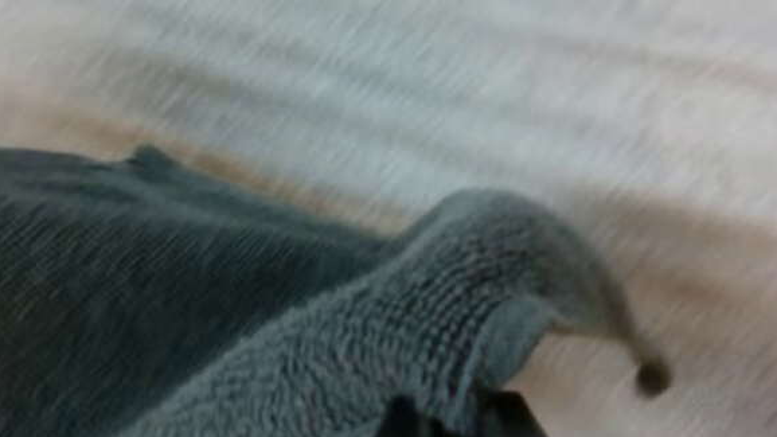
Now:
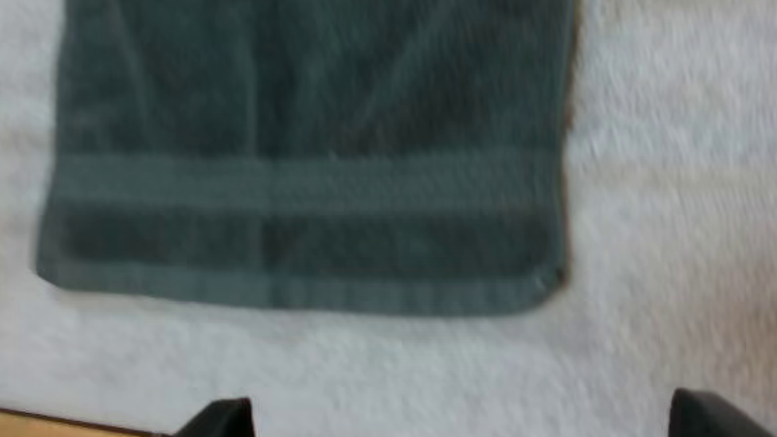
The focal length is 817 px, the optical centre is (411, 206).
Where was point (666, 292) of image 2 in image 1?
out of view
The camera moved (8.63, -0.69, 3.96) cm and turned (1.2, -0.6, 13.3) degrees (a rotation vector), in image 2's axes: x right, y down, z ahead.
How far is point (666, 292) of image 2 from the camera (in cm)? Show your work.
In image 1: out of view, so can't triangulate
Depth: about 34.5 cm
